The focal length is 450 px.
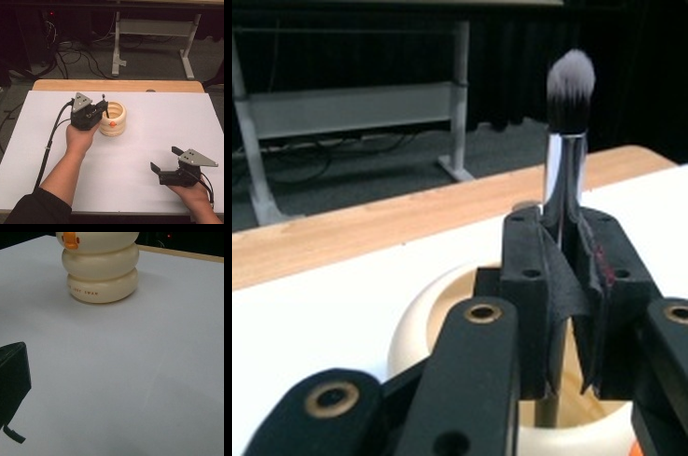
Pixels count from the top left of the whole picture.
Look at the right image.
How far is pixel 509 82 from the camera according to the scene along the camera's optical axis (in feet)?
7.325

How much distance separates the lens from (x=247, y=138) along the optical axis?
149.0 cm

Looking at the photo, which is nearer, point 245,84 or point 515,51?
point 245,84

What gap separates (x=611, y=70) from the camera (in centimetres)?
140.9

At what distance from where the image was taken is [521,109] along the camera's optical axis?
2.360 meters

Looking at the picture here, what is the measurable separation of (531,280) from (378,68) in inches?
66.20

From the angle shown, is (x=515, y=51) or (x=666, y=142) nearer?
(x=666, y=142)

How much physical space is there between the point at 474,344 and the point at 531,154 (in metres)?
2.191

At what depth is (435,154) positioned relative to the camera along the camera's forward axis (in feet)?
6.957

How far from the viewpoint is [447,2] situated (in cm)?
102.3

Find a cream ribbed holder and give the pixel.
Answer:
(437, 307)

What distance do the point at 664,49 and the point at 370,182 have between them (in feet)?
3.956

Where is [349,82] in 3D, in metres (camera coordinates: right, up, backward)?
(-0.383, 0.511, -1.611)

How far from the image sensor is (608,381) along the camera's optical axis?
80 millimetres

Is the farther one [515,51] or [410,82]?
[515,51]

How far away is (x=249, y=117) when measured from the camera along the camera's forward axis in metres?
1.466

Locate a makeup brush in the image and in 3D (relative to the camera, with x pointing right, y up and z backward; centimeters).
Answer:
(568, 133), at (2.3, 2.0, -9.1)

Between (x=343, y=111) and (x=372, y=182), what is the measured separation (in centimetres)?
33.6

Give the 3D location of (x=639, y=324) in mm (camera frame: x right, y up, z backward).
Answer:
(31, -17, -74)
